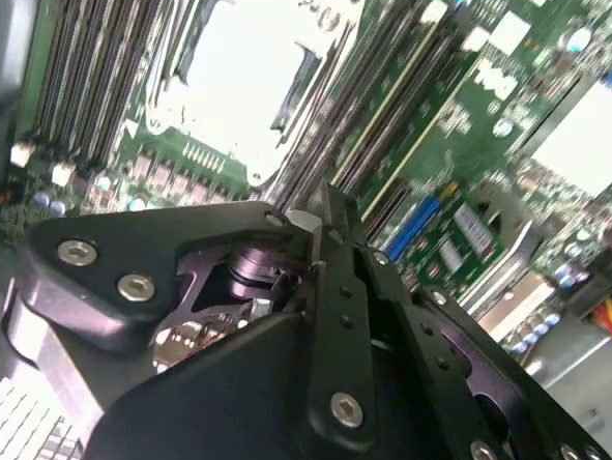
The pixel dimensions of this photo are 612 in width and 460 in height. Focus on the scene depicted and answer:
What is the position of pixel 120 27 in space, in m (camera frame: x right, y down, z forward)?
(-0.082, -0.090, 0.180)

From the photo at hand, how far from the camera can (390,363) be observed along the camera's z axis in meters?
0.092

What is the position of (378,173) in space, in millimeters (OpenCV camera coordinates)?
(35, -27, 199)

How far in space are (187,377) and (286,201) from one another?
0.526 ft

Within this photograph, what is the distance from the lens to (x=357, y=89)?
190 mm

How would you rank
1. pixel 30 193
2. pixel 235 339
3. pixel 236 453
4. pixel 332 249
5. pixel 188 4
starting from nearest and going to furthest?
1. pixel 236 453
2. pixel 235 339
3. pixel 332 249
4. pixel 188 4
5. pixel 30 193

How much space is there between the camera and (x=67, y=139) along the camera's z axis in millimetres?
205

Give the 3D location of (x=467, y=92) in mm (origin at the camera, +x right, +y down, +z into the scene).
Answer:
(76, -64, 192)

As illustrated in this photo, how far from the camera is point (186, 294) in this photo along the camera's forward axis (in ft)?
0.324

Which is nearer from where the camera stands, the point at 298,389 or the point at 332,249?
the point at 298,389

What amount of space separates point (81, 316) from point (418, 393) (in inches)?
2.50

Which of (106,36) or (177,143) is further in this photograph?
(177,143)

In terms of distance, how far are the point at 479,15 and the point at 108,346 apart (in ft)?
0.621

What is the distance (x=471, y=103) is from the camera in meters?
0.194

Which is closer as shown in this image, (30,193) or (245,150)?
(245,150)

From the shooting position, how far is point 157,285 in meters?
0.076

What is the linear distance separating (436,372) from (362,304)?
22 mm

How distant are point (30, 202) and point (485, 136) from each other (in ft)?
0.807

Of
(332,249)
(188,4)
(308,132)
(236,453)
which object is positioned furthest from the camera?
(308,132)

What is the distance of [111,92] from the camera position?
19.5 centimetres

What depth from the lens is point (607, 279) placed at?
220mm

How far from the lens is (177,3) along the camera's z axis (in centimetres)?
17.4

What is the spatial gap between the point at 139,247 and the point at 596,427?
248 millimetres
